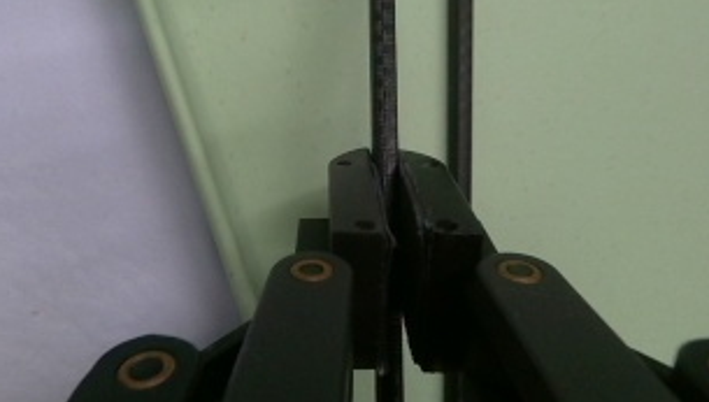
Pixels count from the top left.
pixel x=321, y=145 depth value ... 0.117 metres
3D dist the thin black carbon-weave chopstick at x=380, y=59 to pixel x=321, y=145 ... 0.026 metres
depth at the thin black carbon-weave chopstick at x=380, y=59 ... 0.100 metres
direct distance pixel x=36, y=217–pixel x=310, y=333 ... 0.068 metres
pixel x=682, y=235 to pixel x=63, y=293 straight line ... 0.178 metres
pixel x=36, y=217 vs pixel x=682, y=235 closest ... Pixel x=36, y=217
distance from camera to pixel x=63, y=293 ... 0.097 metres
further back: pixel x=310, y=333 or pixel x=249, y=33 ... Pixel x=249, y=33
